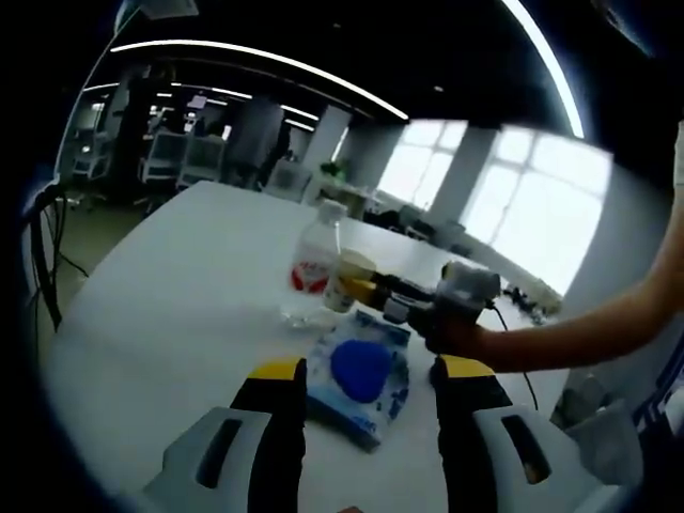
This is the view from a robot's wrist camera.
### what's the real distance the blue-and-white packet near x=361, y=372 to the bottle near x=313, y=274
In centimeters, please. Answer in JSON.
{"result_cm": 14}

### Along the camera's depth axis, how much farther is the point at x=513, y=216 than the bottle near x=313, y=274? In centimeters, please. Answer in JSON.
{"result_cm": 199}

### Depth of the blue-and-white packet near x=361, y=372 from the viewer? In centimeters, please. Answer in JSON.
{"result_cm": 26}

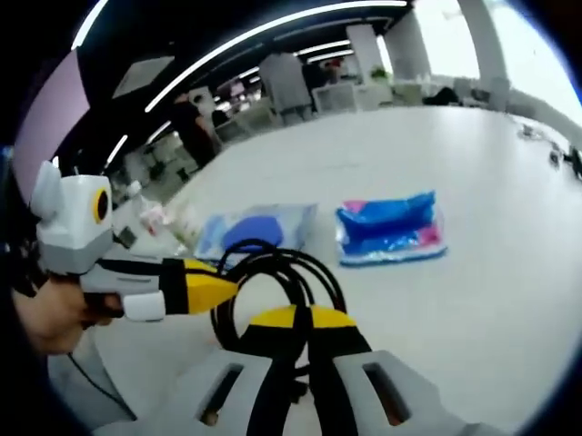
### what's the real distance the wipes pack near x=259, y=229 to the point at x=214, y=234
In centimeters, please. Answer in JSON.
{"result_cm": 10}

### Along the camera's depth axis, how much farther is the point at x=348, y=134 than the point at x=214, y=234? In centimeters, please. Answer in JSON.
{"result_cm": 23}

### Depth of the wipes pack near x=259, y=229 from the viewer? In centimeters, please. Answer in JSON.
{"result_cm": 30}

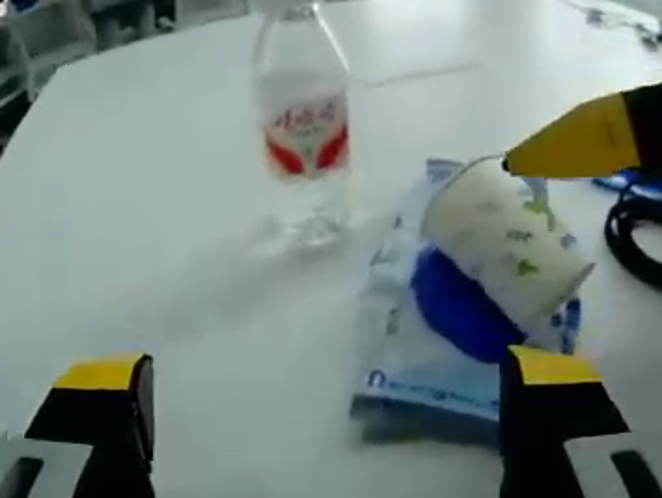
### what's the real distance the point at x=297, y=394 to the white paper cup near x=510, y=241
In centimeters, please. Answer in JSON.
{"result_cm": 13}

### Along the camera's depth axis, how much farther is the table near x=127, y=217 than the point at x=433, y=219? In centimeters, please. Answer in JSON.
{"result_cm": 10}

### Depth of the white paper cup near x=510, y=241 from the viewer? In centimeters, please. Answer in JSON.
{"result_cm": 18}

